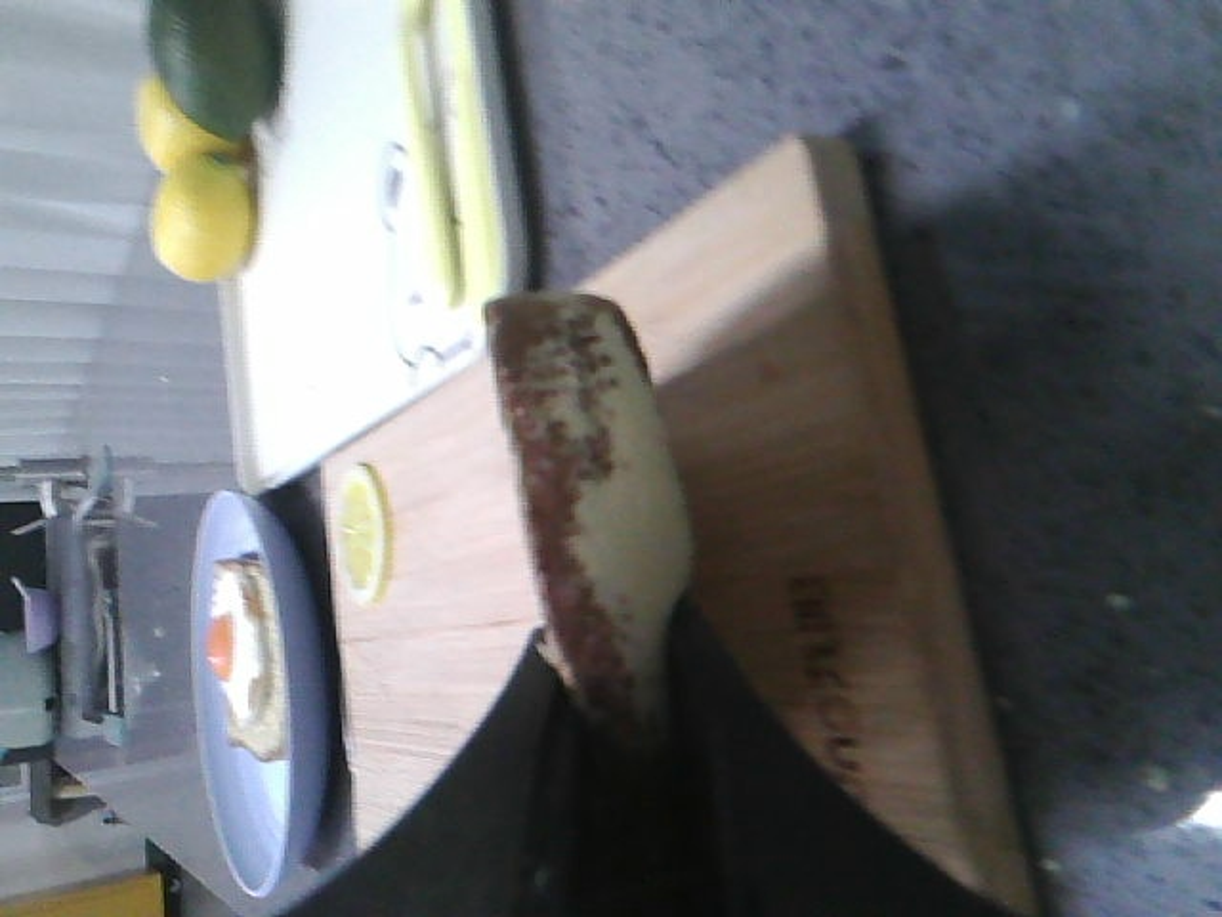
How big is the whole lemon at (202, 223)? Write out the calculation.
True size ≈ 7.9 cm
Edge pixels: (202, 153), (202, 281)
Size in pixels = 281 - 153 = 128 px
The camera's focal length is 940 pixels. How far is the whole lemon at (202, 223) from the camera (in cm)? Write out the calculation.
Depth = focal length · true size / size in pixels = 940 · 7.9 / 128 = 58.0 cm
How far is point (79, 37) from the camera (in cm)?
69.6
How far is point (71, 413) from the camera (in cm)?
159.6
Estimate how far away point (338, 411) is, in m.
0.48
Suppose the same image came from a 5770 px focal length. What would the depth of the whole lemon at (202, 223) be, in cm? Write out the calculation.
Depth = focal length · true size / size in pixels = 5770 · 7.9 / 128 = 356.1 cm
